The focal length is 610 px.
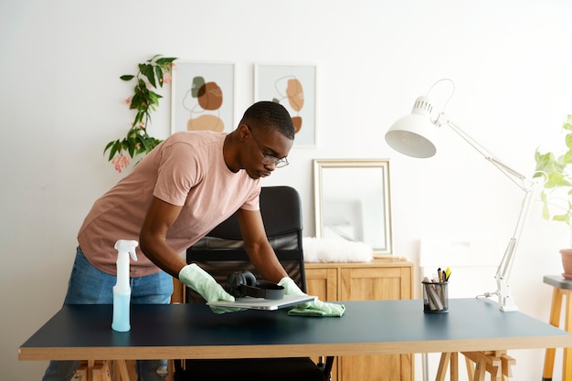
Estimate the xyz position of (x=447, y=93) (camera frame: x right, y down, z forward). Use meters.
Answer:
(0.92, -0.55, 3.50)

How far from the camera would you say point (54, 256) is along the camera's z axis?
3271 millimetres

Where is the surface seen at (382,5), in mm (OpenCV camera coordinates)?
(544, -1046, 3463)

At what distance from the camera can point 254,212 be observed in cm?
222

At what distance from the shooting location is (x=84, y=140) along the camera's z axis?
10.8ft

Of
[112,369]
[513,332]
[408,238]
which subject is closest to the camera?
[513,332]

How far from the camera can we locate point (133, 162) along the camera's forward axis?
327cm

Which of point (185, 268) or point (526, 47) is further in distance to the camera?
point (526, 47)

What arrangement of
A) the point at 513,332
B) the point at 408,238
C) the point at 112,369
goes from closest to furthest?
the point at 513,332 → the point at 112,369 → the point at 408,238

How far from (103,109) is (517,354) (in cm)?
270

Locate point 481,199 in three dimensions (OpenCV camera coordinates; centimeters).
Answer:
(112, 5, 349)

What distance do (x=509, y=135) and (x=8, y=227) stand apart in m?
2.82

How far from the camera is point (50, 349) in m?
1.48

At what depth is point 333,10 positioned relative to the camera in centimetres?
344

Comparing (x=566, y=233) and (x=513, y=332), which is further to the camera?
(x=566, y=233)

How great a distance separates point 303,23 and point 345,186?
37.0 inches

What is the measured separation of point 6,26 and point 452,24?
245cm

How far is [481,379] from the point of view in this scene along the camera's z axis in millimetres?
1812

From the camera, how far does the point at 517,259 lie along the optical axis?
11.5ft

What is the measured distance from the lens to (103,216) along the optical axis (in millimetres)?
2072

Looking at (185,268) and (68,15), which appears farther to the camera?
(68,15)

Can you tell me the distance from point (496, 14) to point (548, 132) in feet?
2.43

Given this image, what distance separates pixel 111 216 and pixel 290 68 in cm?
165
